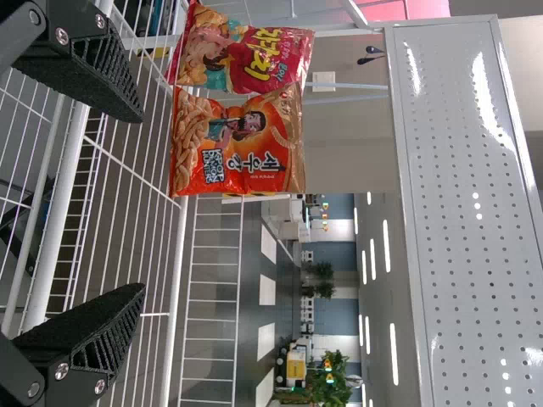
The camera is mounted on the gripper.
I'm checking: the spot at x=421, y=298 further than 27 centimeters from the camera? Return a boolean.
true
Let me know the depth of the spot at x=526, y=167. (Unit: centimetres) Reply in plain English.
Approximately 49.1 centimeters.
please estimate depth for the spot at x=268, y=156
(Unit: centimetres) Reply in plain English.
Roughly 49.1 centimeters.
Say the depth of the spot at x=238, y=160. (Unit: centimetres) Reply in plain English.
Close to 50.6 centimeters.
